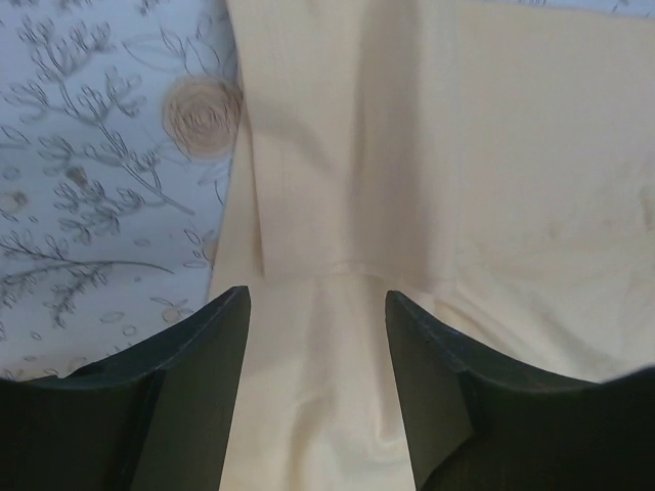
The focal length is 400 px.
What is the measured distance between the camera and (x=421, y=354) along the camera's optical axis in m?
0.097

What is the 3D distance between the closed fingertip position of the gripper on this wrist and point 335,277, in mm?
76

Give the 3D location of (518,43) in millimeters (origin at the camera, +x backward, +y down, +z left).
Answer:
(-216, -112, -108)

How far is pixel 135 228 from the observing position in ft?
0.643

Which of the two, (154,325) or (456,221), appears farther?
(154,325)

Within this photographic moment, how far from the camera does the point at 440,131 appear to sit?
170 mm

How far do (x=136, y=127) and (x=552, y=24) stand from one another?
0.225 metres

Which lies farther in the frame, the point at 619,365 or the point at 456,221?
the point at 619,365

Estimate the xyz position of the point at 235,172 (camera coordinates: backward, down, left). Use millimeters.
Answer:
(-199, -38, 41)

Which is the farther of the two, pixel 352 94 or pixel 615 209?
pixel 615 209

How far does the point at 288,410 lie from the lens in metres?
0.241

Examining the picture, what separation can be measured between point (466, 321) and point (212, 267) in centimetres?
16.3

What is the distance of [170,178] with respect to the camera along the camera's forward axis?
19.3 cm

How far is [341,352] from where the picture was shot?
23.6 centimetres

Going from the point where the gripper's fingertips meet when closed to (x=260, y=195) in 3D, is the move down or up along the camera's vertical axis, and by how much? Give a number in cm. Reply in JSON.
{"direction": "up", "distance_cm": 4.5}

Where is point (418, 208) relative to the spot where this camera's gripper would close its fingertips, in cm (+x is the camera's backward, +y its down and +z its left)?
(-2.6, -3.6, -4.4)

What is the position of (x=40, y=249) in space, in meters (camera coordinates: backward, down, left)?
(-0.188, 0.000, 0.132)

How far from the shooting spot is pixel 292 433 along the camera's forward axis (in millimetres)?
244

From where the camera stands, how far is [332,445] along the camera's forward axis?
0.829ft

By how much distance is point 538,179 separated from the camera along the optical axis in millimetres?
242

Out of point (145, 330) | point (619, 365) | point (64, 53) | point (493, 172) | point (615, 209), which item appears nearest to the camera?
point (64, 53)

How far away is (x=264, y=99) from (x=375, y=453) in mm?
229

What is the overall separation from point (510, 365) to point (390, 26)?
0.154m

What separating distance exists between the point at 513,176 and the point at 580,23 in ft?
0.296

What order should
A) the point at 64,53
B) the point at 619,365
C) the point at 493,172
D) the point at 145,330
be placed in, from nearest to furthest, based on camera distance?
the point at 64,53 → the point at 145,330 → the point at 493,172 → the point at 619,365

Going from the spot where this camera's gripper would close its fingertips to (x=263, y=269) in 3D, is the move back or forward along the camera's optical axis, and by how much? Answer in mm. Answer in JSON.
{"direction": "forward", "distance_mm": 64}

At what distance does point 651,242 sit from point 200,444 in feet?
1.067
